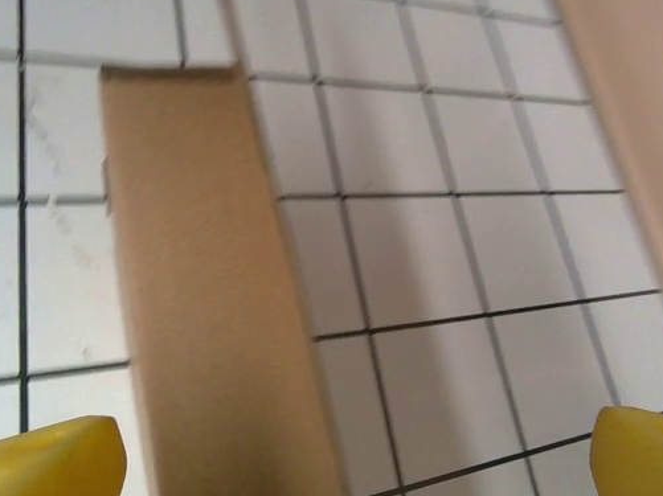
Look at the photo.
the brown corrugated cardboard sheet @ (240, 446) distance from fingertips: 2.5 in
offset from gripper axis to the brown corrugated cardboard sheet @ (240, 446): 1.2 in to the left, 1.7 in down
